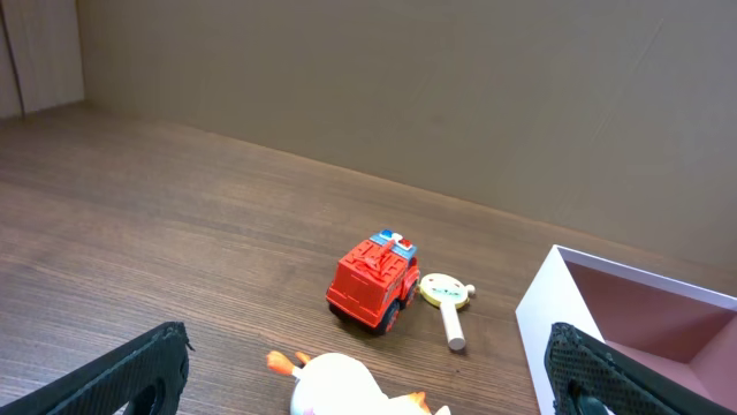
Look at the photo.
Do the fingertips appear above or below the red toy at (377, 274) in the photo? Below.
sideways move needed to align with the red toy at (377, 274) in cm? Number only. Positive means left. -0.6
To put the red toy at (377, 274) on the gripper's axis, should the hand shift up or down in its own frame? down
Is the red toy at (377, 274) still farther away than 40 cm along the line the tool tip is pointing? No.
